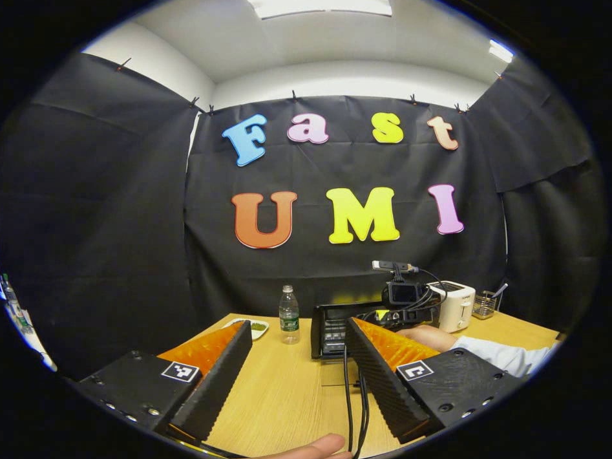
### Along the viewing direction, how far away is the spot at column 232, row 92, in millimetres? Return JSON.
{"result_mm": 1437}

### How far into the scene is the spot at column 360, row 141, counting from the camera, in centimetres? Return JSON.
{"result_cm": 97}

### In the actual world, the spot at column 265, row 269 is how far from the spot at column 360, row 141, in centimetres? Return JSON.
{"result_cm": 86}

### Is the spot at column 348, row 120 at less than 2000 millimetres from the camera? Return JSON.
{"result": true}

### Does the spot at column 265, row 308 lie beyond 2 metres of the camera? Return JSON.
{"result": false}

